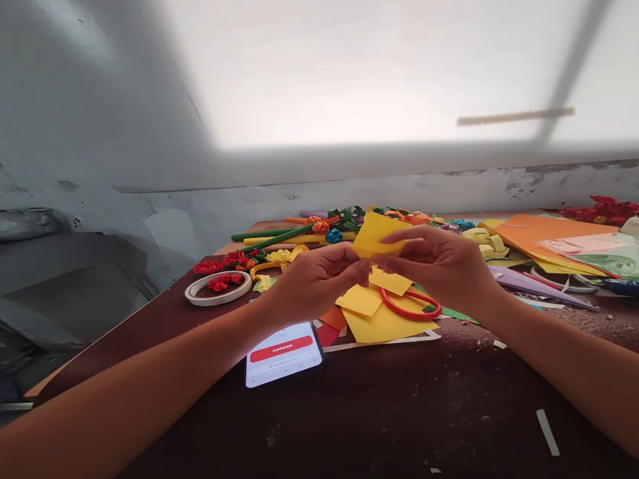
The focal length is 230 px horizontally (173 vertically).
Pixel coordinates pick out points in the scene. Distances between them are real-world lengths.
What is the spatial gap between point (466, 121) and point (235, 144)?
2.032ft

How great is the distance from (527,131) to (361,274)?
2.397ft

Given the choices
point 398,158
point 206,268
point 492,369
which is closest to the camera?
point 492,369

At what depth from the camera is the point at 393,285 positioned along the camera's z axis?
31.2 centimetres

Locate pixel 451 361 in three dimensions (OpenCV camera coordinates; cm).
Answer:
(13.1, 16.1, 19.9)

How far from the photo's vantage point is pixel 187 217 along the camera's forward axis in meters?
0.842

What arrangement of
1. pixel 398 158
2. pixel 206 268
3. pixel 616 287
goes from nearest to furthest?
pixel 616 287
pixel 206 268
pixel 398 158

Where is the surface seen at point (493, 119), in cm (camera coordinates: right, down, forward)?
(44.9, -41.4, 52.1)

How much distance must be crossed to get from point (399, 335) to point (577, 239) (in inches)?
18.21

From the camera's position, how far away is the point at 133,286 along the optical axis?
3.063 ft

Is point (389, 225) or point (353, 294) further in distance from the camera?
point (353, 294)

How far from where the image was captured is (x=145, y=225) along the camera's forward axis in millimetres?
887

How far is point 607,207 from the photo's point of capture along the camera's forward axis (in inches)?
17.91

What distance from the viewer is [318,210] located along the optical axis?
0.743 m

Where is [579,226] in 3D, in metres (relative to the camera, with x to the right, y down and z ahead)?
(0.612, -0.042, 0.428)

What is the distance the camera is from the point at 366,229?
0.217 metres

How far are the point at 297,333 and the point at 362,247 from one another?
15.4cm

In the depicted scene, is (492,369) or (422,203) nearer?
(492,369)

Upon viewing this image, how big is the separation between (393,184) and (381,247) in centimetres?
55.0

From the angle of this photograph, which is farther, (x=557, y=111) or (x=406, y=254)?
(x=557, y=111)

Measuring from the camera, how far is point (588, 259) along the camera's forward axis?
0.991 feet

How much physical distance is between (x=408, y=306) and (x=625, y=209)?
0.694 metres

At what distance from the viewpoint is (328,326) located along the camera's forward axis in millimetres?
272
